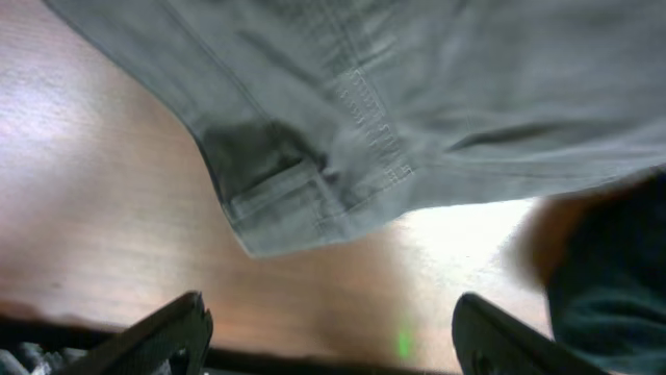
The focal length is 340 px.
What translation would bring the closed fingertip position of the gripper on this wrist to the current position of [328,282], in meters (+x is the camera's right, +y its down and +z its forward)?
(-0.001, 0.040, 0.166)

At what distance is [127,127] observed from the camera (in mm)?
187

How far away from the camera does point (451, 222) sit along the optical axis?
213mm

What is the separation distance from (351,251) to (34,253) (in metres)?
0.252

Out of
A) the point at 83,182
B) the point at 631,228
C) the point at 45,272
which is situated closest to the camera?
the point at 631,228

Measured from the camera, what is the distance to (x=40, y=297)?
30.6cm

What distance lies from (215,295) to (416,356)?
0.197m

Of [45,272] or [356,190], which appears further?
[45,272]

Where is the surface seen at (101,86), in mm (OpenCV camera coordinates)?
(-118, -51, 173)

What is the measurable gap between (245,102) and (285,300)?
17.6 centimetres

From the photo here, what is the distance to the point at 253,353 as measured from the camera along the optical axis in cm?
34.4

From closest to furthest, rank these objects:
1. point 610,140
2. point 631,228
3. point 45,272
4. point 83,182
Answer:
point 610,140
point 631,228
point 83,182
point 45,272

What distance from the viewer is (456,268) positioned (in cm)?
23.9

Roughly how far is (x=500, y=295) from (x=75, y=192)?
1.015ft

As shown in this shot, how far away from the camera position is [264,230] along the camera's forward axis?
174 mm

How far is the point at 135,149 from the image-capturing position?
7.73 inches

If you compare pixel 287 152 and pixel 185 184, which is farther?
pixel 185 184

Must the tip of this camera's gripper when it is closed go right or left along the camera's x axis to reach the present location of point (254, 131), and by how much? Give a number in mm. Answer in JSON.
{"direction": "left", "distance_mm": 39}

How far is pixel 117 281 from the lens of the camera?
11.09 inches

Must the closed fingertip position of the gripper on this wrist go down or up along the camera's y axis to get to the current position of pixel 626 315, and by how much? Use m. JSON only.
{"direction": "down", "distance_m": 0.035}

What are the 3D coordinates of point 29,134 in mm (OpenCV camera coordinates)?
(-175, -30, 195)

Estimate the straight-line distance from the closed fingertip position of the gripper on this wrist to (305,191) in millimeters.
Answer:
85

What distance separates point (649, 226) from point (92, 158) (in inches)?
12.20

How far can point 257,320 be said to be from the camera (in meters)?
0.304

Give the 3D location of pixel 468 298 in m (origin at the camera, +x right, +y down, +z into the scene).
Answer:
(0.036, 0.029, 0.086)

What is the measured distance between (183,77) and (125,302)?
0.237m
